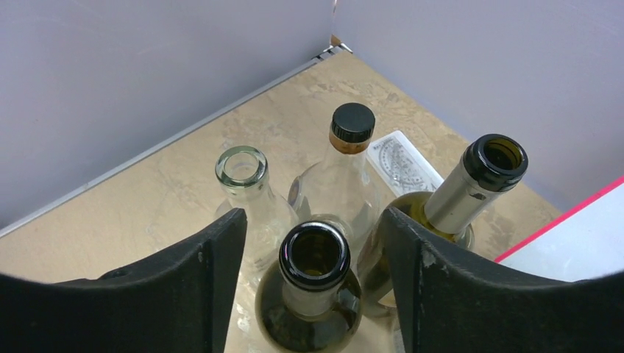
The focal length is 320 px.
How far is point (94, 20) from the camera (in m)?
0.363
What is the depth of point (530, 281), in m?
0.065
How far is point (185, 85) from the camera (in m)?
0.507
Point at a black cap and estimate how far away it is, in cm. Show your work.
Pixel: (354, 117)
Endpoints: (332, 119), (374, 126)
Size in the image = sqrt((374 - 332)^2 + (126 - 119)^2) = 43 px
Actual size ≈ 2.7 cm
Distance from the camera = focal length * actual size / size in the image = 320 * 2.7 / 43 = 20.1 cm
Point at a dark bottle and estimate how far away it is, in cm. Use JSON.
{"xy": [308, 307], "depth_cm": 15.4}
